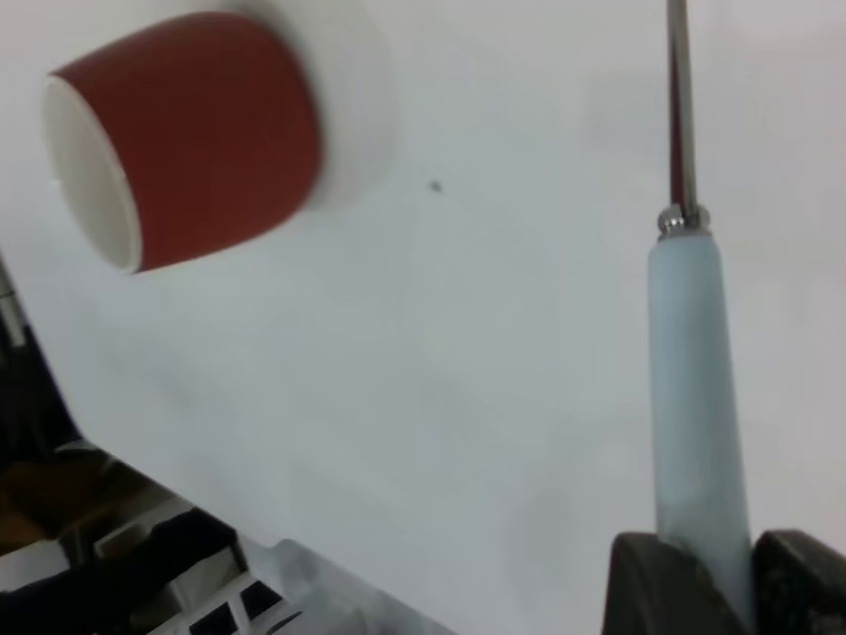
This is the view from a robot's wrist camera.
If a second camera were placed far out along the first camera's view direction, facing back at it, which object would it see as more distant, the red cup or the handle? the handle
Filling the blank in 'the handle is to the ___ of the red cup', which word makes it true, left or right? right
Pulling a blind down over this picture from the top, which disappears first: the red cup or the handle? the red cup
If a zoomed-in crop is centered on the handle and I want it on the red cup instead, which way do I slide the crop, right or left? left
Zoomed in at the bottom of this image and scrolling up, which of the handle or the red cup comes into view first? the handle
